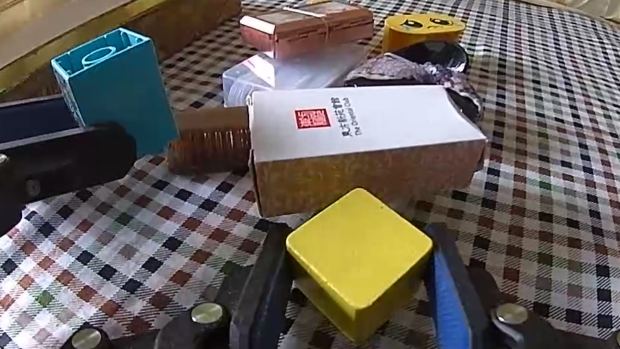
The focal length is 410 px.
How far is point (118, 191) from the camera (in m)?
0.161
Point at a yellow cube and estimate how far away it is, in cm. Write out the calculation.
Location: (359, 254)
Endpoints: (318, 213), (402, 304)
Apparent size = √((402 − 318)² + (304 − 213)²) = 124 px
Actual size ≈ 3.2 cm
Distance from the camera = focal length × actual size / apparent size = 410 × 3.2 / 124 = 10.6 cm
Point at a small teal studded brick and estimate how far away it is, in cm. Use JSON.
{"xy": [109, 79], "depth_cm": 10.8}
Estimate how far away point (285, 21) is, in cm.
22.2
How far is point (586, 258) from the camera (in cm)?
14.6
